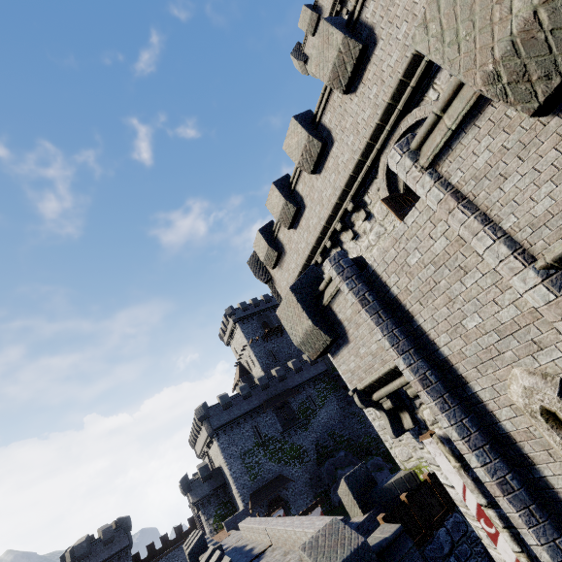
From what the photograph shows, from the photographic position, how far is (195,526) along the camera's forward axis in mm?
46082

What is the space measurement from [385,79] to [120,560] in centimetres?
5708

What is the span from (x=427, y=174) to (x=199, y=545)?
24048 millimetres

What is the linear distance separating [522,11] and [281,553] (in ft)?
71.2

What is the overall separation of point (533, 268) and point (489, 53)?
8.46 feet

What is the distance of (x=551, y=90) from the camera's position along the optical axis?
325cm

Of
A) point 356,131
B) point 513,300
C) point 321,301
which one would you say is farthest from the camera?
point 356,131

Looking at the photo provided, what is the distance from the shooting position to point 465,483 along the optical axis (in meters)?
6.53

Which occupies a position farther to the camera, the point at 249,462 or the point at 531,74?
the point at 249,462

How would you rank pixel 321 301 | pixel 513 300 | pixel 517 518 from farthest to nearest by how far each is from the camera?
pixel 321 301, pixel 517 518, pixel 513 300

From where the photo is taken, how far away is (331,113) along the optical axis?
10.8m

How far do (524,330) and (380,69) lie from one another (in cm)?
796

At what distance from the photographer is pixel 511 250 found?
4189 mm

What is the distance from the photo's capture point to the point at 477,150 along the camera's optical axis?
14.1ft

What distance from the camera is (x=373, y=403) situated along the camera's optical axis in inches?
301

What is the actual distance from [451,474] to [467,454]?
3.87 ft

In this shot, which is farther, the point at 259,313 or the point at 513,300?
the point at 259,313

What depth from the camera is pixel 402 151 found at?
16.7 feet

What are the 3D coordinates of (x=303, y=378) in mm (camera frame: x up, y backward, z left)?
(-14814, -47320, -3423)

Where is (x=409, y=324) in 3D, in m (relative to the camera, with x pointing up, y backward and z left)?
(-0.92, -6.58, -2.70)

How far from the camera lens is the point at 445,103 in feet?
14.7

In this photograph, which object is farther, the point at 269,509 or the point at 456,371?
the point at 269,509

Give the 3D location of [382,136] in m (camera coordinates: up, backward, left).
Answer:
(4.36, -9.45, -3.08)
